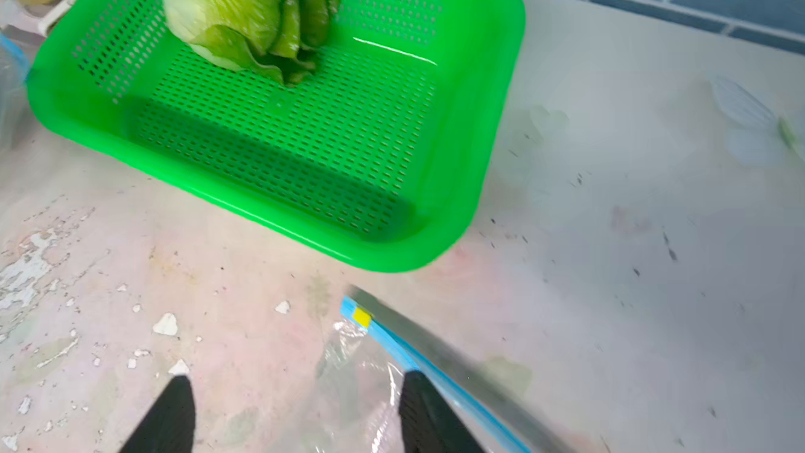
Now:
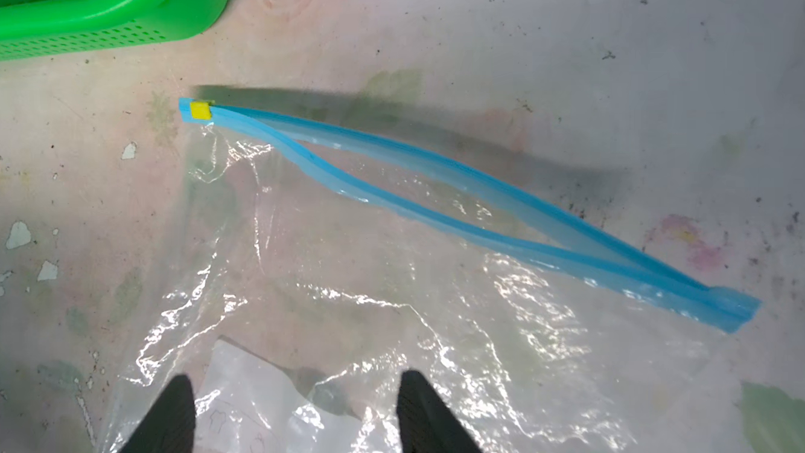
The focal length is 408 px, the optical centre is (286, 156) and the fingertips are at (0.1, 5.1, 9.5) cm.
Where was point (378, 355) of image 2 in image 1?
out of view
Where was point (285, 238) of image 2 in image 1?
[388, 452]
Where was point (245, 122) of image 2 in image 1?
[391, 344]
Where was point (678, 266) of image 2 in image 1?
out of view
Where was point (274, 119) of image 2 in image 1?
[414, 354]
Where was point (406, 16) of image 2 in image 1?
[531, 324]
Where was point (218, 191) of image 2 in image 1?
[344, 380]
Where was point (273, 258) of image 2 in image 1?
out of view
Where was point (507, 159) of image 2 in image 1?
out of view
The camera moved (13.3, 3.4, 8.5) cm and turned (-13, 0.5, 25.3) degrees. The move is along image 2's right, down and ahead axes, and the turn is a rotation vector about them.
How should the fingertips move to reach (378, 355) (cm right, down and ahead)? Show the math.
Match in image 1: out of view, so can't triangulate
Estimated depth ≈ 21.5 cm
Right of the camera ≈ 4.9 cm
Down from the camera ≈ 9.7 cm
From the fingertips = (right, down, depth) - fingertips = (4.9, 9.7, 21.5) - (0.1, 5.1, 9.5) = (4.8, 4.6, 12.0) cm
Is that point where the fingertips would close? no
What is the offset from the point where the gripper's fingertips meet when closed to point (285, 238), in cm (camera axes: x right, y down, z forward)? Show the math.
Match in image 1: (388, 452)
Lens distortion: small
Corrected for the turn = (388, 452) rotated by (13, -0.5, -25.3) degrees = (459, 271)
Shift in x = 459 - 285 = 174 px
Pixels from centre = 459 - 286 = 173 px
Depth = (focal length * move right - pixels from centre * move ahead) / shift = (408 * 13.3 - 173 * 8.5) / 174 = (5426.4 - 1470.5) / 174 = 3955.9 / 174 = 22.7 cm
Right of the camera ≈ -0.1 cm
Down from the camera ≈ 4.3 cm
From the fingertips = (right, down, depth) - fingertips = (-0.1, 4.3, 22.7) - (0.1, 5.1, 9.5) = (-0.2, -0.8, 13.2) cm
Is that point where the fingertips would close? no
